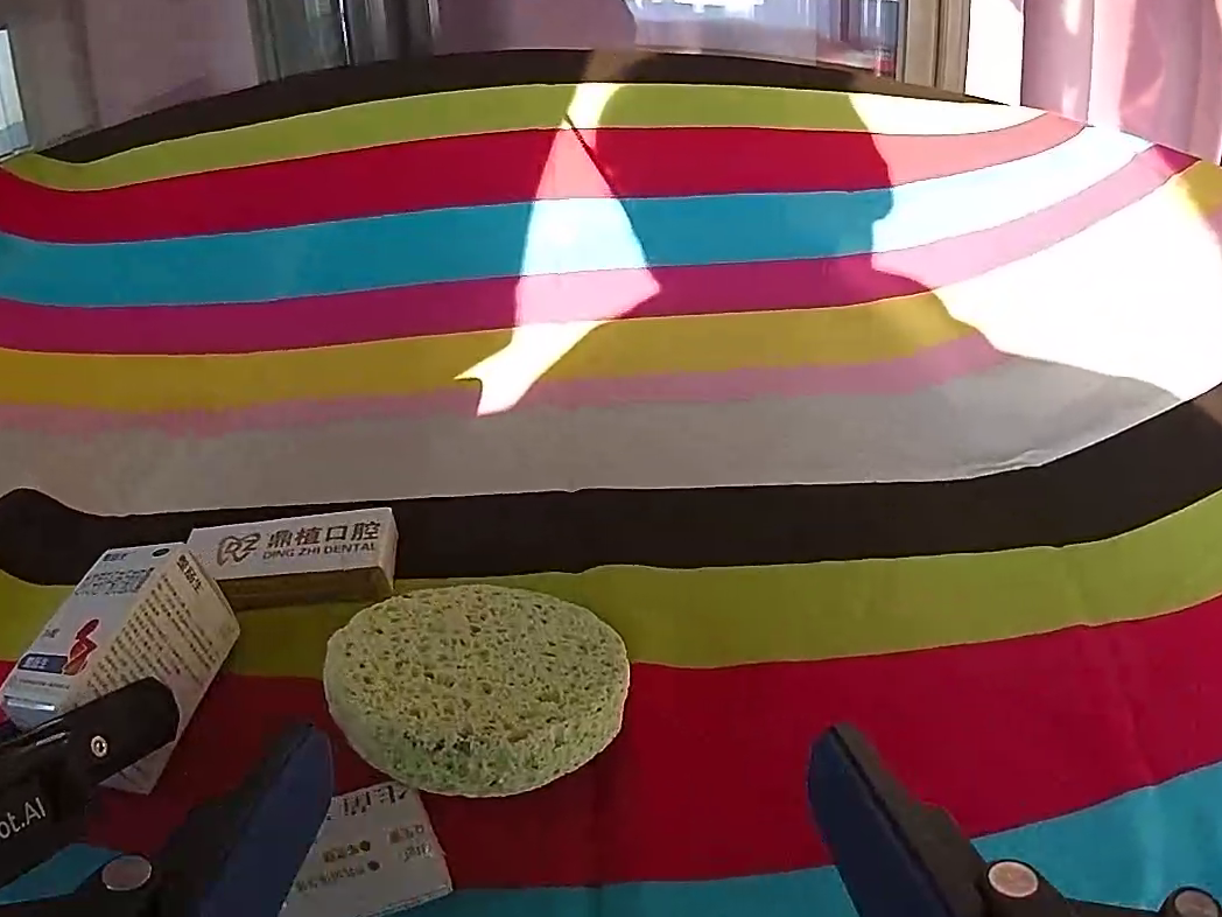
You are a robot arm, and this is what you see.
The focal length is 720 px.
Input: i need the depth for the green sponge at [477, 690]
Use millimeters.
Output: approx. 165 mm
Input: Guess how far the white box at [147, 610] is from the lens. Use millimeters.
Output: approx. 172 mm
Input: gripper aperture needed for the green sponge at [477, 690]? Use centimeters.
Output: approx. 7.2 cm
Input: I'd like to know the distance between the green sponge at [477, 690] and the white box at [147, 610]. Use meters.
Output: approx. 0.095 m
